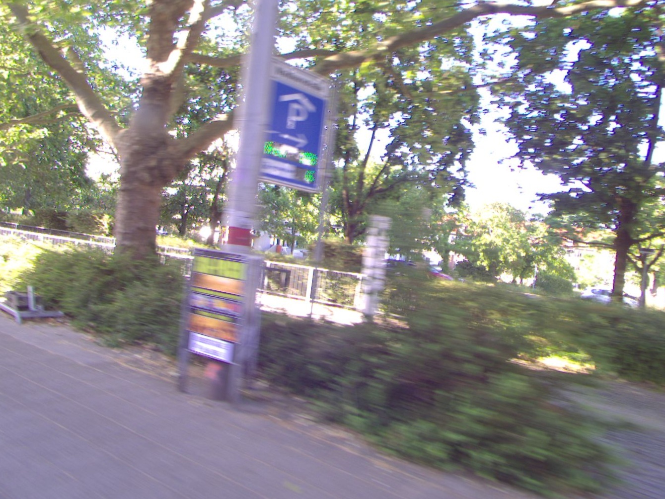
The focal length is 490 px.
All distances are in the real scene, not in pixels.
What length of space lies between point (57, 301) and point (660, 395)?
8.69 meters

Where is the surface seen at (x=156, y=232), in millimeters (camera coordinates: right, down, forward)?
(-2706, -250, 7730)

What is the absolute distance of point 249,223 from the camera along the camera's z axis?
4168 mm

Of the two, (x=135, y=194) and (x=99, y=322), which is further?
(x=135, y=194)

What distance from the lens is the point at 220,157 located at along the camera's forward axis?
22.7 metres

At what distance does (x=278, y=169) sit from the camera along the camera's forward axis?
6.61m

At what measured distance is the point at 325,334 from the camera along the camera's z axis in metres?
5.16

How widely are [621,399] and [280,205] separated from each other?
133ft

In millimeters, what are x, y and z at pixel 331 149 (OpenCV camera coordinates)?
(-8, -1489, 7690)

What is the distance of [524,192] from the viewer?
46.8 ft

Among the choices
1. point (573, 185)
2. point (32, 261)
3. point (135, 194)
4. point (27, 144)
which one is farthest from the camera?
point (27, 144)

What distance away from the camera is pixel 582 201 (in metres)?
13.8

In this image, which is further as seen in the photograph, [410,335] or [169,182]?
[169,182]

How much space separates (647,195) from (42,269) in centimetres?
1326

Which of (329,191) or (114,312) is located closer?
(114,312)

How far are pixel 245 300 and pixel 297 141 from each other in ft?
10.8

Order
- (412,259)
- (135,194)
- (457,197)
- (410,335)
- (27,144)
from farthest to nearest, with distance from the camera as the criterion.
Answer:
1. (27,144)
2. (457,197)
3. (135,194)
4. (410,335)
5. (412,259)

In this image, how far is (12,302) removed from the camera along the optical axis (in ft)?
22.6

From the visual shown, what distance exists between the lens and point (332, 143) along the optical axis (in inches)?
303

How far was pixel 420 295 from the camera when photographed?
456 cm

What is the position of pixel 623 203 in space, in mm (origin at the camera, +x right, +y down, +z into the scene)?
(7496, -1154, 12279)

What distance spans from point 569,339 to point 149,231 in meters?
6.14

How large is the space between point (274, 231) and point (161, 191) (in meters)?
46.6
